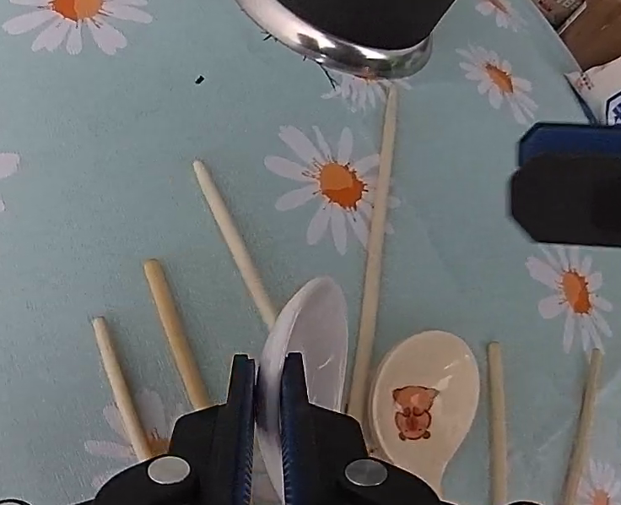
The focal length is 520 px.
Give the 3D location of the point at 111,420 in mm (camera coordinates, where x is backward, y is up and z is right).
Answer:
(-130, -46, -54)

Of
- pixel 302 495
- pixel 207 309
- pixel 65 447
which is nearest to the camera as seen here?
pixel 302 495

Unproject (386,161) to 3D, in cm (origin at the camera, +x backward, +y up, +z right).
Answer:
(-21.1, 3.7, 3.2)

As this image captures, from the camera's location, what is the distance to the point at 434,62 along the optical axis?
0.867 ft

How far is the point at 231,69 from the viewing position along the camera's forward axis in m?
0.202

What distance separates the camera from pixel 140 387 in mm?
137

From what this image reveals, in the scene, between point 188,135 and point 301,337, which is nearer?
point 301,337

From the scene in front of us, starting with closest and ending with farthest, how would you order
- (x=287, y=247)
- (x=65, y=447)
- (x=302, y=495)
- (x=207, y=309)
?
(x=302, y=495)
(x=65, y=447)
(x=207, y=309)
(x=287, y=247)

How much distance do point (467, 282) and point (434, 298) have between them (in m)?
0.020

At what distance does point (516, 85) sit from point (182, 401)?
0.267 meters

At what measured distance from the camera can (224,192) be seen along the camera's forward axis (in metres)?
0.175

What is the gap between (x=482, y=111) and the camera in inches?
10.30

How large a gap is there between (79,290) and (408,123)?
0.160 meters

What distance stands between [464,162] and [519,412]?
11.6 cm

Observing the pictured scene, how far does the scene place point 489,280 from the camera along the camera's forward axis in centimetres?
21.1

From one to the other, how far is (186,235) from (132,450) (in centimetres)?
6.9

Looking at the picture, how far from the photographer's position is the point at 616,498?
194 mm

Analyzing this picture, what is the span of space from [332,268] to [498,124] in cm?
14.6

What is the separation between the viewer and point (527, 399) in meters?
0.194

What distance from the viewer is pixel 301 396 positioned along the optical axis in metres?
0.104

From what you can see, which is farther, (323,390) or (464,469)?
(464,469)

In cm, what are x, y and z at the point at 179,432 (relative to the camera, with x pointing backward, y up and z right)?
(-9.3, -3.4, -2.4)

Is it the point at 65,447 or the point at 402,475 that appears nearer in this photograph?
the point at 402,475
